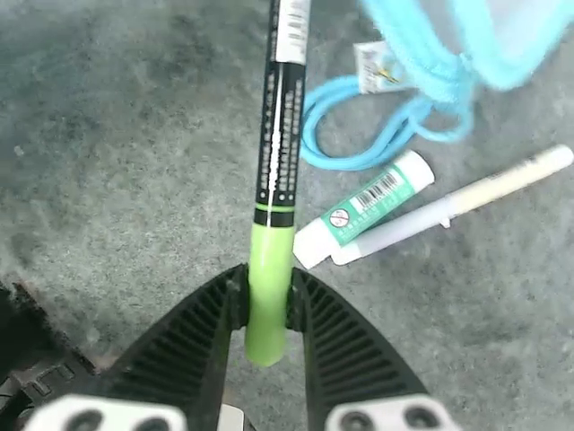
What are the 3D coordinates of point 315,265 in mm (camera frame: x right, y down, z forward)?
(11, 27, 220)

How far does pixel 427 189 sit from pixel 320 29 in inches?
4.00

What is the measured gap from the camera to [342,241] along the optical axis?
21.1 centimetres

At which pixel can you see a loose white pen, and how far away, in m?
(489, 189), 0.220 m

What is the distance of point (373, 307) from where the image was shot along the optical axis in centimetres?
23.7

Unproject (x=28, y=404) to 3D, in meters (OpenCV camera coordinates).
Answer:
(-0.152, 0.107, 0.229)

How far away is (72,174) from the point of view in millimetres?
209

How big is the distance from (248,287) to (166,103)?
122mm

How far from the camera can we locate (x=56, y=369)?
0.227 meters

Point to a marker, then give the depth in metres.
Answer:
[280, 153], 0.117 metres

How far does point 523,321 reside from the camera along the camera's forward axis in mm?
246

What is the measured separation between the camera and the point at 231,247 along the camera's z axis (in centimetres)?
22.3

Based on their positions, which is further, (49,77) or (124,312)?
(124,312)

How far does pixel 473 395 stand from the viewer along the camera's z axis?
0.833 feet

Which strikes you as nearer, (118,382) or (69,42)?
(118,382)

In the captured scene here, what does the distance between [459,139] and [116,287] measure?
20.5cm

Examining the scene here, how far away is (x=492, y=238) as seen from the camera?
23.4cm

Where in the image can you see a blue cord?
(359, 135)

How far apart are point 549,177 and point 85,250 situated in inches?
10.22

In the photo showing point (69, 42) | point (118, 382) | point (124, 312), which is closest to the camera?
point (118, 382)

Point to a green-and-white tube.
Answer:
[368,206]
